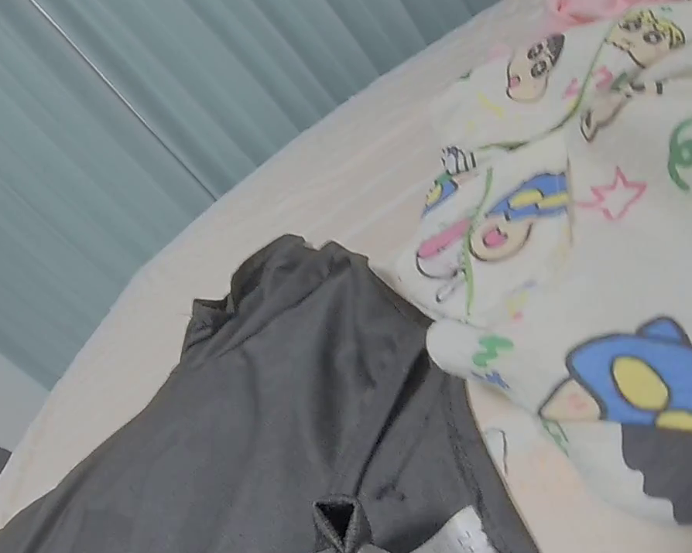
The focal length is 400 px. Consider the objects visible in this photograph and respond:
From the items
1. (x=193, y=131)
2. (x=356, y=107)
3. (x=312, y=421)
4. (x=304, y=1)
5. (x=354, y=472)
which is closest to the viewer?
(x=354, y=472)

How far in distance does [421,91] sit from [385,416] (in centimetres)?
55.9

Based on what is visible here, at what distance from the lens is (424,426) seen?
0.452ft

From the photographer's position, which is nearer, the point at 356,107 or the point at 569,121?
the point at 569,121

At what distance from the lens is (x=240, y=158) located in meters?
1.52

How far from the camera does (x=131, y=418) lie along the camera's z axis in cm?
32.9

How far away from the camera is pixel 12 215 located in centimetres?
155.2

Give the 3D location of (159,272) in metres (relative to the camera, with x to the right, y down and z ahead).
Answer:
(-0.446, -0.019, 0.917)

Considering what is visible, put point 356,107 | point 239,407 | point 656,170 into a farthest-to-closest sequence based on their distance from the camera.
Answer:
point 356,107, point 239,407, point 656,170

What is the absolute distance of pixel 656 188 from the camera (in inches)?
4.07

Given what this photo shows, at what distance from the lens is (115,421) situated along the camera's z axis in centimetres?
35.0

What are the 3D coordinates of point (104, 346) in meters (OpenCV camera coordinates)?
(-0.487, 0.127, 0.724)

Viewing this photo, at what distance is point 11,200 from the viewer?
1518 mm

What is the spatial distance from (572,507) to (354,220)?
0.28 m

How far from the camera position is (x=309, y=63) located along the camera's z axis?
139.2cm

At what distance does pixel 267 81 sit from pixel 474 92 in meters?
1.37

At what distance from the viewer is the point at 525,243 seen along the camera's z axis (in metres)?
0.12

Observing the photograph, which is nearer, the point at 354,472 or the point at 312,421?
the point at 354,472

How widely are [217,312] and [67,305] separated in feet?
6.58

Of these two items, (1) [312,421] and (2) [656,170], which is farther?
(1) [312,421]

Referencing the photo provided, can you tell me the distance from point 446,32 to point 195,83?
926mm

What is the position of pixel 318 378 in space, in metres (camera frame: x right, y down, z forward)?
(-0.013, 0.048, 0.187)
